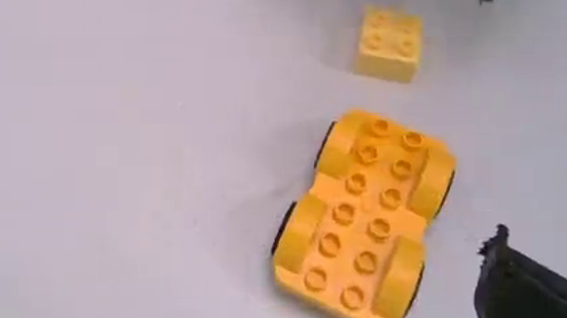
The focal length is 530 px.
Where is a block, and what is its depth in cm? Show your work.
Position in the image: (390, 45)
Opposite edges: (384, 78), (395, 10)
Apparent span = sqrt((395 - 384)**2 + (78 - 10)**2) = 69 px
Actual span ~ 4.0 cm
Depth = focal length * actual span / apparent span = 530 * 4.0 / 69 = 30.7 cm
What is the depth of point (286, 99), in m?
0.295
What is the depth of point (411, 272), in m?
0.208
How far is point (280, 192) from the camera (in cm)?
26.5
